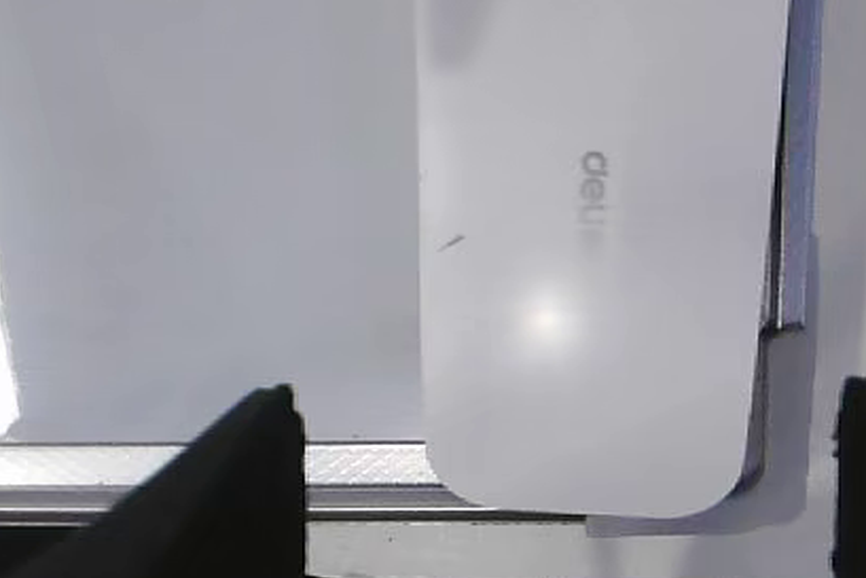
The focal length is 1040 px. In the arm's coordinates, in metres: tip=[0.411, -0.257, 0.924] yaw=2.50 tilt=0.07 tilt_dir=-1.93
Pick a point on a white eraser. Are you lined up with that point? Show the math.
White eraser: at (604, 145)
Spot straight below the gripper: (564, 248)
Offset right in the image: about 0.006 m
Offset up in the image: about 0.018 m
Image right, in the arm's axes = (cos(yaw), sin(yaw)) = (cos(2.50), sin(2.50)) = (-0.801, 0.598)
Image up, in the arm's axes = (-sin(yaw), cos(yaw)) = (-0.598, -0.801)
Move = offset right * image right + offset up * image up = 0.006 * (-0.801, 0.598) + 0.018 * (-0.598, -0.801) = (-0.016, -0.011) m
Goal = tip + move = (0.411, -0.257) + (-0.016, -0.011) = (0.395, -0.268) m
Distance to move = sqrt((-0.016)^2 + (-0.011)^2) = 0.019 m
Lined up (within 0.02 m)? 0.019 < 0.02, so yes
